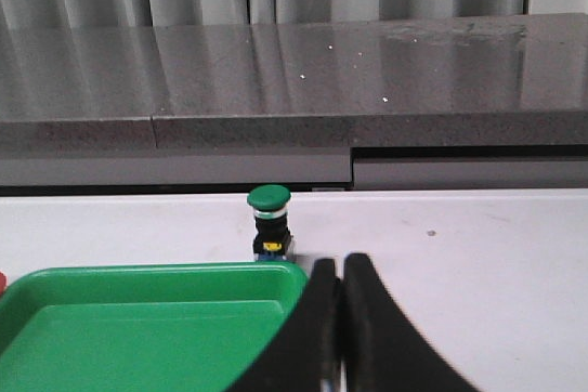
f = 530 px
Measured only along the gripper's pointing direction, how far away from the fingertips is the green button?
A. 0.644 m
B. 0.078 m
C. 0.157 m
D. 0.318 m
D.
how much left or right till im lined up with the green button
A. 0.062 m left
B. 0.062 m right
A.
